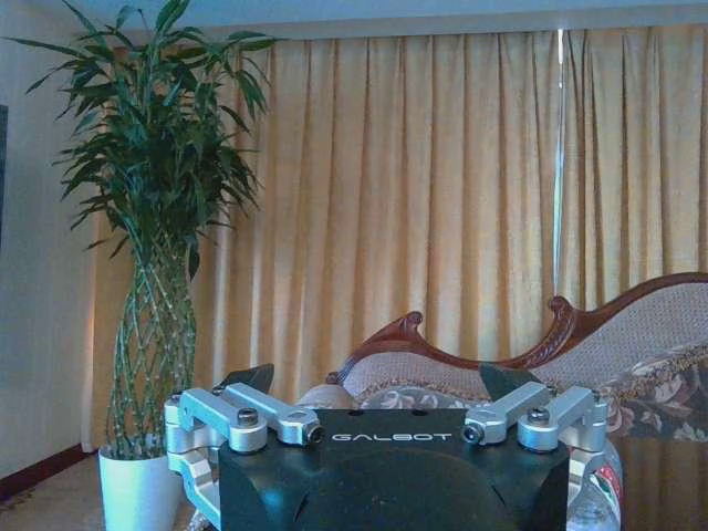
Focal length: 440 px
**Question:** What is the true 3D distance from pixel <541, 158> to pixel <287, 151>? (in meters) Tell me briefly.
**Answer:** approx 1.31 m

**Question:** please estimate depth for pixel <287, 151>
(in meters) Tell me briefly.
**Answer:** Around 2.32 m.

**Question:** Which object lies further away from the lens, pixel <541, 158> or pixel <365, 399>? Tell me briefly.
**Answer:** I'd go with pixel <541, 158>.

